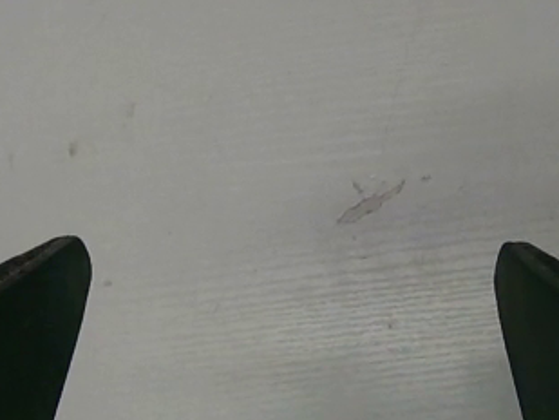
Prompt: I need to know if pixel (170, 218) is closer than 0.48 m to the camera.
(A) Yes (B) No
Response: A

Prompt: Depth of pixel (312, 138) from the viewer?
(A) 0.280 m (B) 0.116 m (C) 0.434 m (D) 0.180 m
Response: A

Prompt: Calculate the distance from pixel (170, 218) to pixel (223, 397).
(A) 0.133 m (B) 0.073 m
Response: B

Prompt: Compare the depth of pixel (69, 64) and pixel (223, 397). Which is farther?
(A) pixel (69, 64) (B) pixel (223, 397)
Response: A

